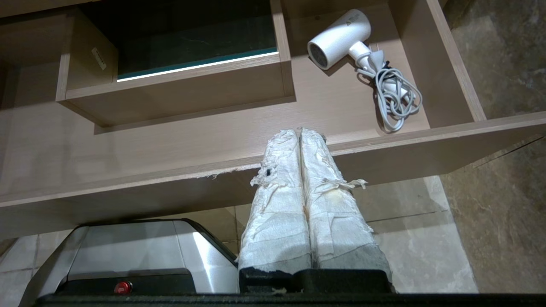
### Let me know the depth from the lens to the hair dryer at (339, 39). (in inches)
roughly 20.3 in

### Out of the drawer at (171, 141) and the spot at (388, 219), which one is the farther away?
the spot at (388, 219)

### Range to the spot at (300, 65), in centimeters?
roughly 56.5 cm

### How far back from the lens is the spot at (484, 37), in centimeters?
roughly 49.6 cm

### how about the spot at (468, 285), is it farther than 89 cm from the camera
no

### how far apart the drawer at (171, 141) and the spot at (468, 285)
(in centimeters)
roughly 75.5 cm

